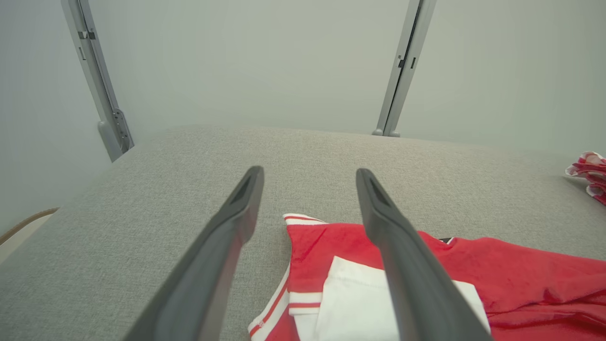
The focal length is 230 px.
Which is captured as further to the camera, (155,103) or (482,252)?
(155,103)

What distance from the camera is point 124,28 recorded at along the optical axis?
69.1 centimetres

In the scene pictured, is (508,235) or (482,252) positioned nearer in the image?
(482,252)

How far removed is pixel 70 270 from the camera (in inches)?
8.29

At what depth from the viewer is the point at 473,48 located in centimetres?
71.8

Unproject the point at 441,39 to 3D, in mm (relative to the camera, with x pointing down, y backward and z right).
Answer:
(-389, -709, 435)

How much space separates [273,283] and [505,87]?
1.001 m

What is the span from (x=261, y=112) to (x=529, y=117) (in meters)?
1.006

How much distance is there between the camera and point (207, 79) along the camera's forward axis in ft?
2.556

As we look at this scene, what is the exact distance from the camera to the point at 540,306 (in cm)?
19.4

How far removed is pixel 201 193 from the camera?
1.003 feet

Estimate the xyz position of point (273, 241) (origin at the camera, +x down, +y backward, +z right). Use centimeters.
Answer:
(8.6, -25.2, -3.2)

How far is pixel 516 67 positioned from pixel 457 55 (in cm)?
21.8

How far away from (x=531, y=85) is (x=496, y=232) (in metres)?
0.822

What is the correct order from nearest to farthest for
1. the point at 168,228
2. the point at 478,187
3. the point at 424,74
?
the point at 168,228, the point at 478,187, the point at 424,74

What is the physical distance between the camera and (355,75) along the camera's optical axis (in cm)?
77.5

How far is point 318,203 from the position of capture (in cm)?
30.3

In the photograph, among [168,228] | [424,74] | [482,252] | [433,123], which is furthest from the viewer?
[433,123]

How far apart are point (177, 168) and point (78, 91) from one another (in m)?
0.557

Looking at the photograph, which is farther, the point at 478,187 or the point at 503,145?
the point at 503,145

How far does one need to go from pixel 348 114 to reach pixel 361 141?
405mm

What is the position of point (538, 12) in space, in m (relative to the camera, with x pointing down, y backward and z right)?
(-0.463, -0.652, 0.721)

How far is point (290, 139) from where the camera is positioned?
18.13 inches
